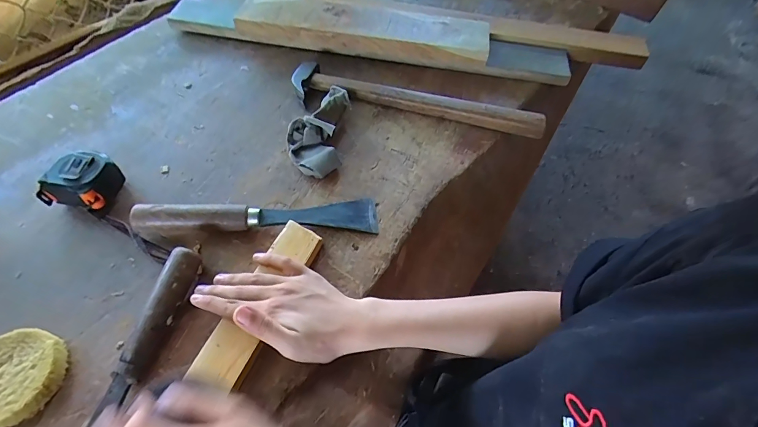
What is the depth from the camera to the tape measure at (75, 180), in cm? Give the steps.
Edges: (37, 180), (125, 180)
True span across the view ≈ 9.9 cm
Span in pixels = 125 - 37 = 88 px
Focal length ≈ 380 px
Distance from the camera = focal length * true span / span in pixels = 380 * 9.9 / 88 = 42.8 cm
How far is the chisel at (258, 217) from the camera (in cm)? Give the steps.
Edges: (129, 218), (377, 215)
True span across the view ≈ 28.1 cm
Span in pixels = sqrt((377 - 129)^2 + (218 - 215)^2) = 248 px
Distance from the camera = focal length * true span / span in pixels = 380 * 28.1 / 248 = 43.1 cm
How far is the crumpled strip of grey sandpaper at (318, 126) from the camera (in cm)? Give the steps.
Edges: (333, 85), (318, 178)
True span across the view ≈ 12.5 cm
Span in pixels = sqrt((333 - 318)^2 + (178 - 85)^2) = 94 px
Distance from the camera = focal length * true span / span in pixels = 380 * 12.5 / 94 = 50.5 cm
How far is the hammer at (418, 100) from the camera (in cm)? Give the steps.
Edges: (291, 80), (546, 119)
True span across the view ≈ 37.1 cm
Span in pixels = sqrt((546 - 291)^2 + (119 - 80)^2) = 258 px
Distance from the camera = focal length * true span / span in pixels = 380 * 37.1 / 258 = 54.6 cm
